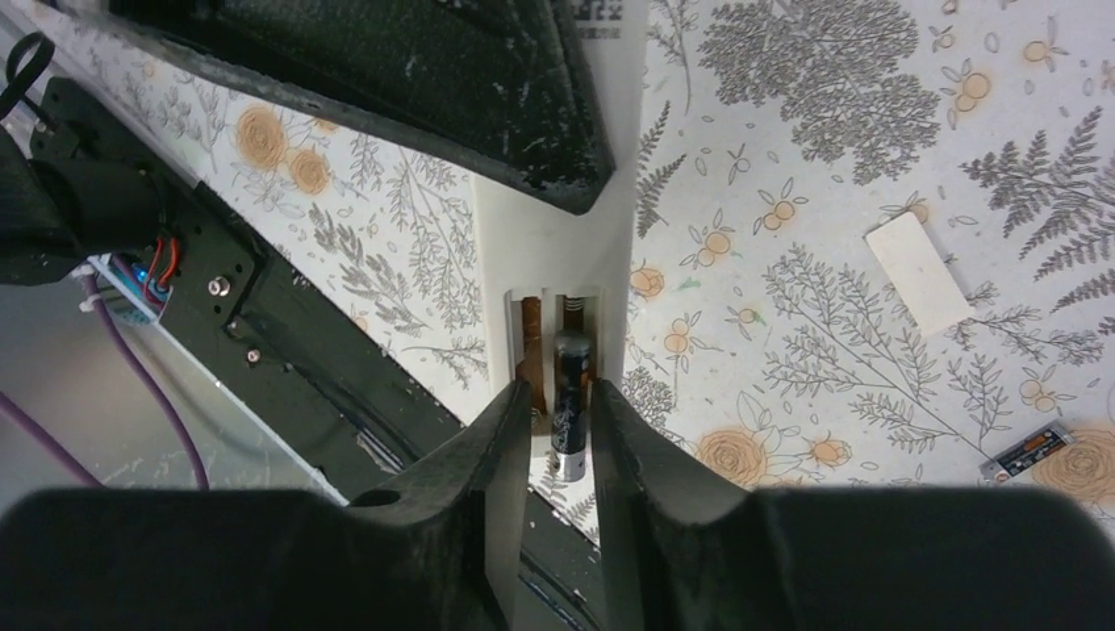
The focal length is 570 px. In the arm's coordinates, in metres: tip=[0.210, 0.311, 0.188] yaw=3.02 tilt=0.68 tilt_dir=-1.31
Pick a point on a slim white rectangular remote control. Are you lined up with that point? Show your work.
Slim white rectangular remote control: at (552, 250)
Spot straight below the gripper: (559, 391)
Offset right in the image: about 0.003 m
Offset up in the image: about 0.039 m
Image right, in the arm's axes = (cos(yaw), sin(yaw)) = (cos(3.02), sin(3.02)) = (-0.993, 0.121)
Image up, in the arm's axes = (-sin(yaw), cos(yaw)) = (-0.121, -0.993)
Move = offset right * image right + offset up * image up = 0.003 * (-0.993, 0.121) + 0.039 * (-0.121, -0.993) = (-0.008, -0.038) m
New position = tip + move = (0.210, 0.311) + (-0.008, -0.038) = (0.202, 0.273) m
Length of the move = sqrt((-0.008)^2 + (-0.038)^2) = 0.039 m
Lined up (within 0.02 m)? 0.039 >= 0.02, so no
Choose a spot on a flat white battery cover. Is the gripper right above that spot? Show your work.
Flat white battery cover: at (921, 274)
Spot straight below the gripper: (559, 391)
Offset right in the image: about 0.130 m
Offset up in the image: about 0.009 m
Image right, in the arm's axes = (cos(yaw), sin(yaw)) = (cos(3.02), sin(3.02)) = (-0.993, 0.121)
Image up, in the arm's axes = (-sin(yaw), cos(yaw)) = (-0.121, -0.993)
Move = offset right * image right + offset up * image up = 0.130 * (-0.993, 0.121) + 0.009 * (-0.121, -0.993) = (-0.130, 0.007) m
New position = tip + move = (0.210, 0.311) + (-0.130, 0.007) = (0.080, 0.318) m
Length of the move = sqrt((-0.130)^2 + 0.007^2) = 0.130 m
Lined up (within 0.02 m)? 0.130 >= 0.02, so no
